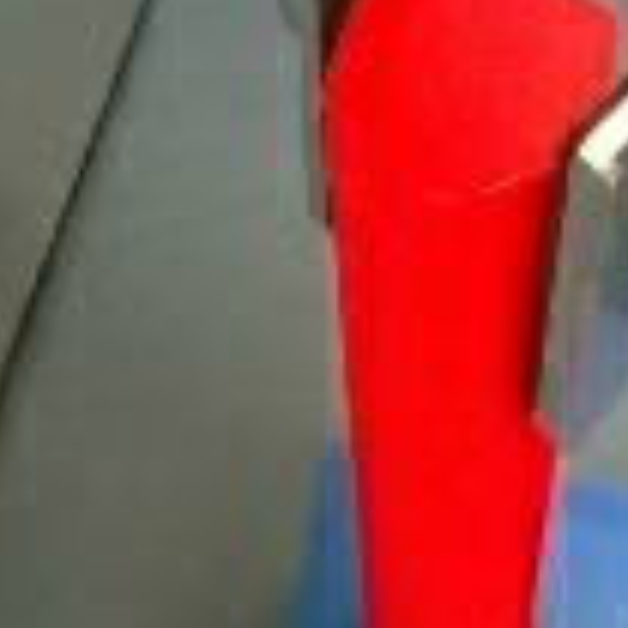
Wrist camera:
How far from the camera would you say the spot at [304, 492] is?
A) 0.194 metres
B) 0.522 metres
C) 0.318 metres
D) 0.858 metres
C

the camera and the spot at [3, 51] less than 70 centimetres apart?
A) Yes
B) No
A

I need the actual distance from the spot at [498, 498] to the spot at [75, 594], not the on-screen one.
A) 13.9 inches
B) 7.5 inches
B

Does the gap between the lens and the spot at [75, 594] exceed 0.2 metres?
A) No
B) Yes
B

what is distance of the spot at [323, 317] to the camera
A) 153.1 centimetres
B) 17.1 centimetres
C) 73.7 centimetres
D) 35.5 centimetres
D

